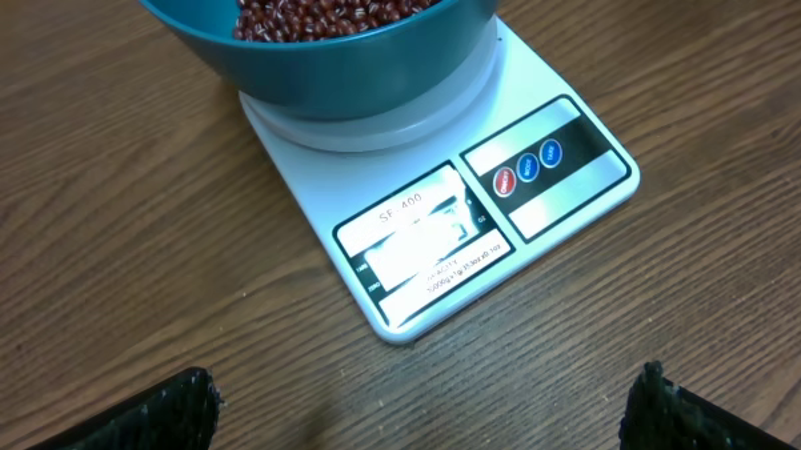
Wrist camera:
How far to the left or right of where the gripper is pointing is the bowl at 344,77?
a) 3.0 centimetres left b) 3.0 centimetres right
a
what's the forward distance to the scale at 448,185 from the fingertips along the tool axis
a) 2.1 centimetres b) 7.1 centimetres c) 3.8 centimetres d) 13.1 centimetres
d
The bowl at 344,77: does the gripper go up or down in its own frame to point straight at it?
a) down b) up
b
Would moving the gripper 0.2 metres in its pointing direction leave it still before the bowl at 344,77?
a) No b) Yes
a
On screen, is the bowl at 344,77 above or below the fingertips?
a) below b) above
b
